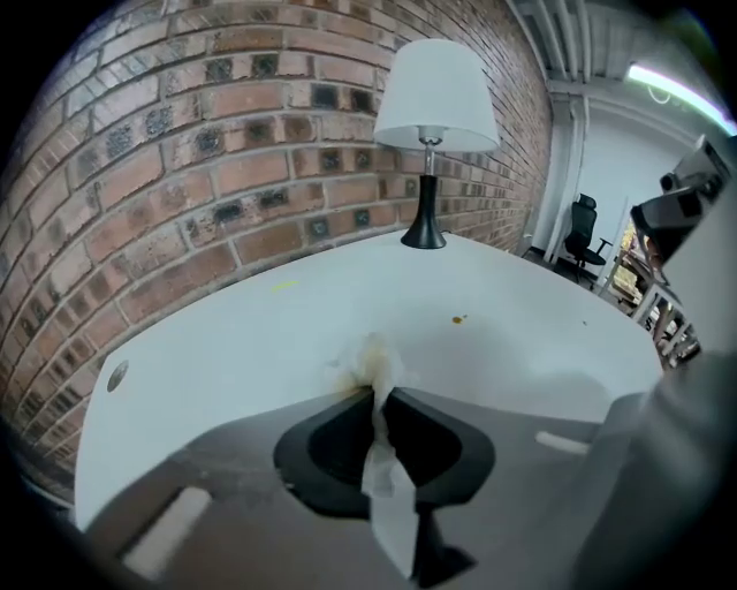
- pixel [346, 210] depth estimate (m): 0.33
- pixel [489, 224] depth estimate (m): 0.78
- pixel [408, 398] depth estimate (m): 0.08
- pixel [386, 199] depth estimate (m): 0.37
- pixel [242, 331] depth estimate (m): 0.17
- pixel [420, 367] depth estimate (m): 0.13
